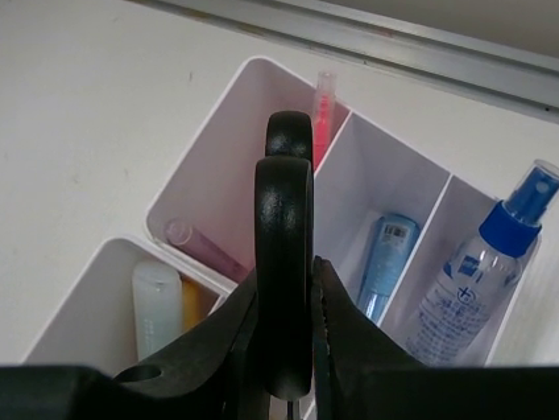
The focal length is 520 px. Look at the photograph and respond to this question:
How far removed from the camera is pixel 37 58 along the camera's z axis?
465mm

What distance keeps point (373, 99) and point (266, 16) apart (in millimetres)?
142

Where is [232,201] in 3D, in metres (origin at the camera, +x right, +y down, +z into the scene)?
(-0.023, -0.004, 0.261)

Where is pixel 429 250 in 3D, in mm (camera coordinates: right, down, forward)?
(74, 20, 252)

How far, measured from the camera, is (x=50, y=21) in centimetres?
48.0

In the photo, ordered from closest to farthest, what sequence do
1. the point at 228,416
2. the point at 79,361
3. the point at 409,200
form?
the point at 228,416 → the point at 79,361 → the point at 409,200

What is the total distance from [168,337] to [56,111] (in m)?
0.280

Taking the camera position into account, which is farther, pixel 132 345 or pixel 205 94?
pixel 205 94

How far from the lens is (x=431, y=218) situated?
0.757ft

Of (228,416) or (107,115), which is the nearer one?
(228,416)

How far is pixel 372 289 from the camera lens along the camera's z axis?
0.298 metres

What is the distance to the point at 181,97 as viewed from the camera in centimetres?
41.0

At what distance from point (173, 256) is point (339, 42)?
27.1 centimetres

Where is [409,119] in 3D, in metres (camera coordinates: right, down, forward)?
(0.090, -0.062, 0.355)

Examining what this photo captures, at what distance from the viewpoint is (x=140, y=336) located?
0.771 feet

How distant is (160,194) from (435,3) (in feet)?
0.948

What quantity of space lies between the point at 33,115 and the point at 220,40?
0.167 meters

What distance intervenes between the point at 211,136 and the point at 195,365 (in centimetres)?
16.1

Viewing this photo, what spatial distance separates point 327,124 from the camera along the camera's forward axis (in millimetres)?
232

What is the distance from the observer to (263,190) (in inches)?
4.05

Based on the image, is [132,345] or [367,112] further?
[367,112]

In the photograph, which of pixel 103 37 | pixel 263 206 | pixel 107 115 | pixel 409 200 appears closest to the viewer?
pixel 263 206

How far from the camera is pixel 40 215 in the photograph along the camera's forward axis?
39.8 cm
